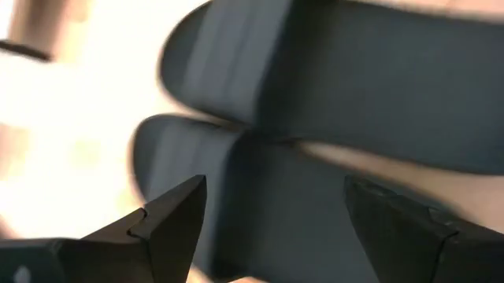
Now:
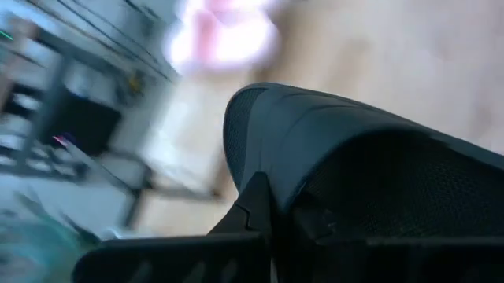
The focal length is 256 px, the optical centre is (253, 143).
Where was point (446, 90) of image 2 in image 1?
out of view
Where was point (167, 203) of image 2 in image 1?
out of view
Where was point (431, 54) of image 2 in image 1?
out of view
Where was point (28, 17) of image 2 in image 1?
out of view
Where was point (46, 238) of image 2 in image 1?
out of view
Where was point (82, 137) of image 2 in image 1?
out of view
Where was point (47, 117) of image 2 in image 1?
out of view
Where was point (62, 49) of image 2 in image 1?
out of view
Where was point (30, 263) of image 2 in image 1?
out of view
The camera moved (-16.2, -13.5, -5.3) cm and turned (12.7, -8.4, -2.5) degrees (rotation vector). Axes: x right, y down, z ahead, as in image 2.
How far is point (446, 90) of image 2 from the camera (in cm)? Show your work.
In image 1: out of view, so can't triangulate
Depth ≈ 29.6 cm
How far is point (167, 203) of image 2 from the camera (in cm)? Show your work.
In image 1: out of view, so can't triangulate
Depth ≈ 49.5 cm
